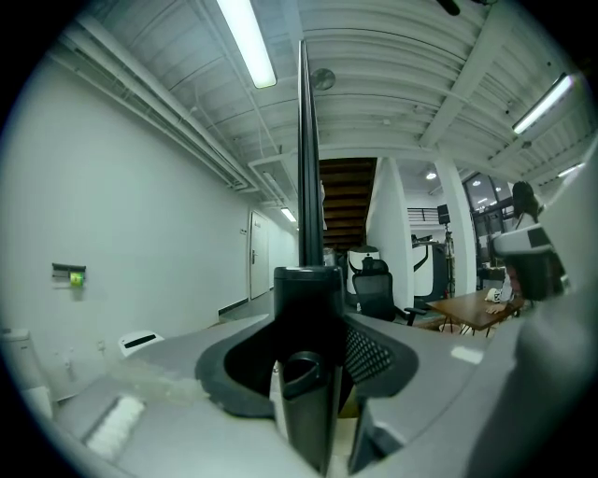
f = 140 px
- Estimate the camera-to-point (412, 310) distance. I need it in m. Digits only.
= 1.04
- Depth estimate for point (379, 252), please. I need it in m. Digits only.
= 2.40
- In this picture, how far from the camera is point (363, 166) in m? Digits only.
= 2.08
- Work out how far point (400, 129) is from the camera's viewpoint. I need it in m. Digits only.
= 1.43
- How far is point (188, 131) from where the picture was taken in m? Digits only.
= 1.10
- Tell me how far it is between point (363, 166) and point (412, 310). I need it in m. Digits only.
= 2.15
